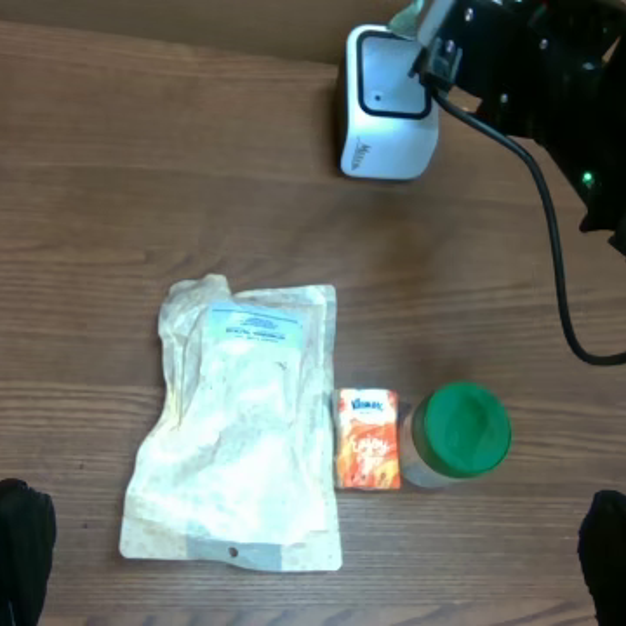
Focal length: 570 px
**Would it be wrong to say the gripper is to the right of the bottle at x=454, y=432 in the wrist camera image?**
yes

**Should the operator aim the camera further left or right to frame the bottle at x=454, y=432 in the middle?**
right

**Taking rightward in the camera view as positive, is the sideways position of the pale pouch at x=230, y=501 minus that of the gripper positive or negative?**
negative

